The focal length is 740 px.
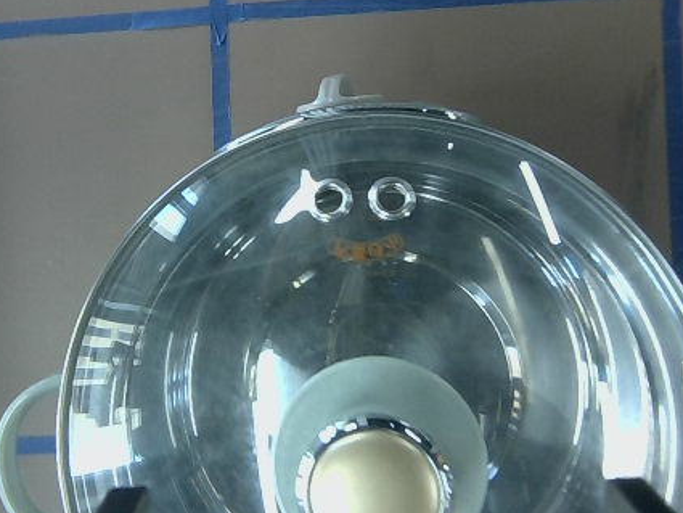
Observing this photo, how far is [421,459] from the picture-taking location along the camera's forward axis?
210mm

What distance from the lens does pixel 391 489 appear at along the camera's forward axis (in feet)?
0.686

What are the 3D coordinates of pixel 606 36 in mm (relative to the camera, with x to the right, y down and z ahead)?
(140, -116, 389)

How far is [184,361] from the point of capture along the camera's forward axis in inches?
12.40

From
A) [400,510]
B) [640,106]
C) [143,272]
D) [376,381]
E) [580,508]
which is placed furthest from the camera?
[640,106]

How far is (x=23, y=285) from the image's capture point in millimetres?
419

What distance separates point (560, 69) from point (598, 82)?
2.1cm

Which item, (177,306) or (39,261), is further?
(39,261)

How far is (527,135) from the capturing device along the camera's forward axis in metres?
0.394

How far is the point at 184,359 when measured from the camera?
12.39 inches

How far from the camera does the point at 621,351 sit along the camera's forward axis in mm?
294

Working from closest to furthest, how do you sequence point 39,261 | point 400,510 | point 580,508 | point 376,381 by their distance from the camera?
point 400,510
point 376,381
point 580,508
point 39,261

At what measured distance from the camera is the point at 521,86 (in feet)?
1.291

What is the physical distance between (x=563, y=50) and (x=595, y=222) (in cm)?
15.7

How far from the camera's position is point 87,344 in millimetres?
282

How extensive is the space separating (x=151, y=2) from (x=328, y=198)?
0.192m

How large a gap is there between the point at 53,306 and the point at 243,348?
0.501 feet

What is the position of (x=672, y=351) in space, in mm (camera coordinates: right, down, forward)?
(119, 34, 271)

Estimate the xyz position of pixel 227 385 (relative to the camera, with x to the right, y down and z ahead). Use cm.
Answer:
(-5.0, 5.6, 32.5)

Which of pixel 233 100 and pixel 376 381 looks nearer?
pixel 376 381

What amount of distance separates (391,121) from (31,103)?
0.244 m

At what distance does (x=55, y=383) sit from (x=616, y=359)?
8.72 inches

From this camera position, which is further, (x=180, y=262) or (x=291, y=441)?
(x=180, y=262)
